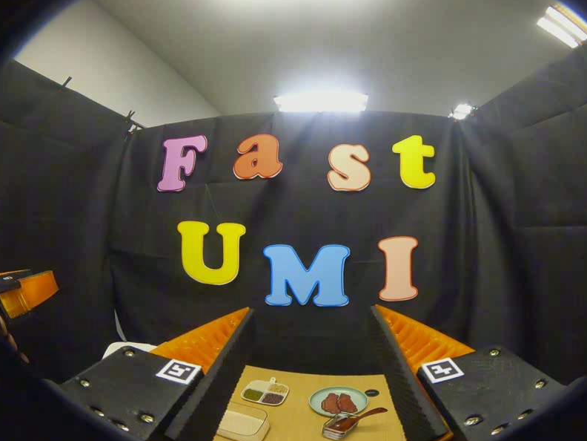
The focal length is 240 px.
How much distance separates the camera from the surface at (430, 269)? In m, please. Somewhere near 0.827 m.
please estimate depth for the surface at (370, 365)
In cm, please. Somewhere near 82.9 cm.
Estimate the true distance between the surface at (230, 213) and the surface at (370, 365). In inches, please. ~38.1 in
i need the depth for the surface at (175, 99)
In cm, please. Depth: 213.6 cm.
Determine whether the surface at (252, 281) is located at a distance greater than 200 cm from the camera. no
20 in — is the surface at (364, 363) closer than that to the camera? no
